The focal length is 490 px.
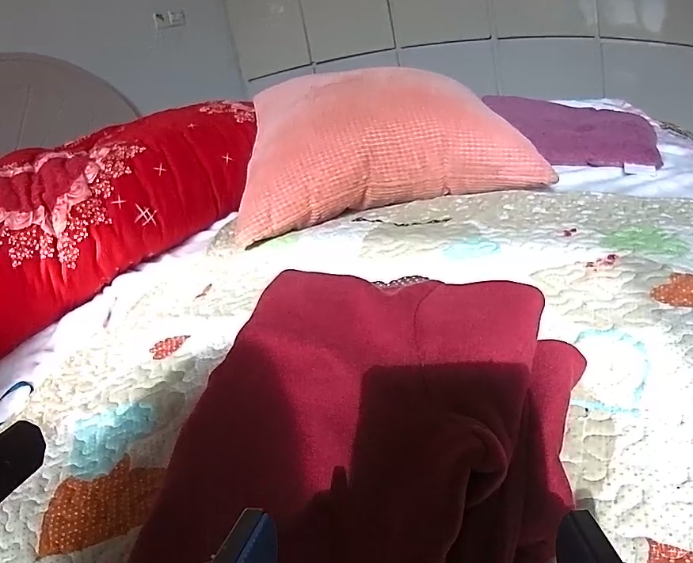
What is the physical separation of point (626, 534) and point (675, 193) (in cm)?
54.8

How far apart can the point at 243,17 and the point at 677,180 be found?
7.428 feet

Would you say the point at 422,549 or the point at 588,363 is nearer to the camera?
the point at 422,549

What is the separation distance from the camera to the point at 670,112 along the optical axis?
1624mm

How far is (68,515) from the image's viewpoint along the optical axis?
0.27 metres

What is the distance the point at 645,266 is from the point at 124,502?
1.488ft

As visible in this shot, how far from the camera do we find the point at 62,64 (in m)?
1.45

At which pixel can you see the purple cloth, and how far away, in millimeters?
(573, 136), 748 millimeters

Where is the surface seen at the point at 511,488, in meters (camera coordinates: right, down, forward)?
(0.066, 0.082, 0.176)

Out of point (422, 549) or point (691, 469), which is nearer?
point (422, 549)

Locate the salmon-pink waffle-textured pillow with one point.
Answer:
(382, 156)

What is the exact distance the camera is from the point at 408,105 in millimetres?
609

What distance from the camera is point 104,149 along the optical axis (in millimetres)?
732

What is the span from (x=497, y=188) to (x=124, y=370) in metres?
0.49

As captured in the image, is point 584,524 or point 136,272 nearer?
point 584,524

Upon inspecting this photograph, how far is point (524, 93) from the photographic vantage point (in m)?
1.87

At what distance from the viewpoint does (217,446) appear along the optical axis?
0.23 m

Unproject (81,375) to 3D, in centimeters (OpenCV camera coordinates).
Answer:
(-27.6, 8.1, 44.5)

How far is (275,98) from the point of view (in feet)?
2.56
